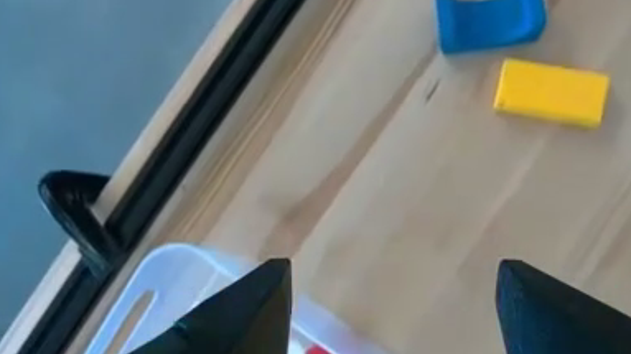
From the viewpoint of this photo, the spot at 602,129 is 0.310 m away.
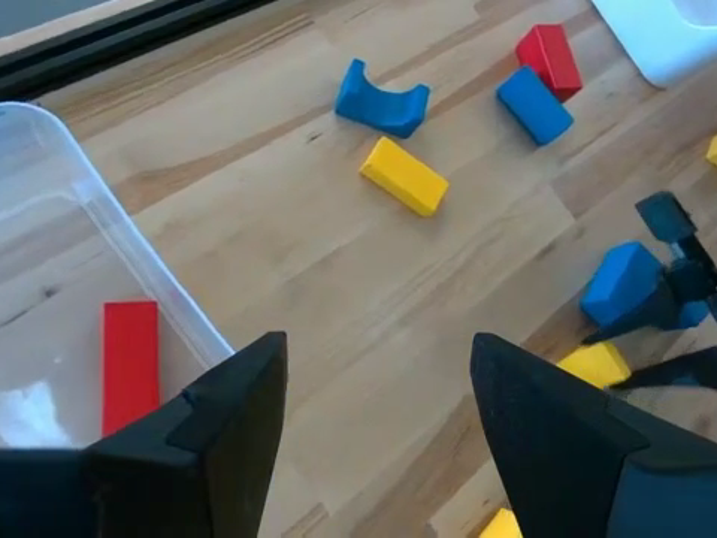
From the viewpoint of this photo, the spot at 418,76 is 0.396 m away.
